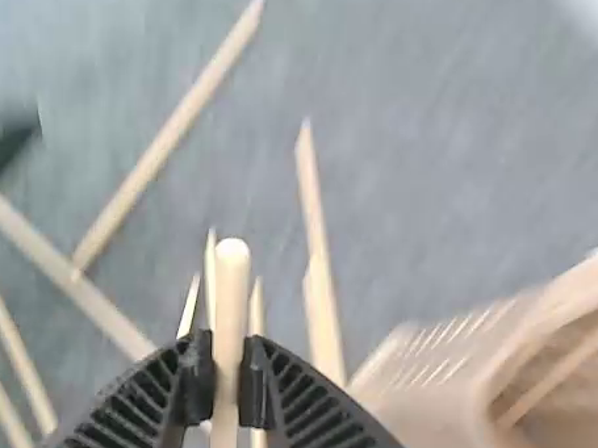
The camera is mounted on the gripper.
Query: What's the distance to the basket at [460, 427] from the camera position? No need to be exact.
Result: approximately 7 in
Query: Where along the depth axis is the point at [597, 139], counting from the camera? No need to be exact.
Result: approximately 16 in
Query: Say the depth of the point at [406, 380]. No need to be exact.
Result: approximately 10 in
Query: Does the point at [178, 400] fall at a range of less than 9 in from the camera?
Result: yes
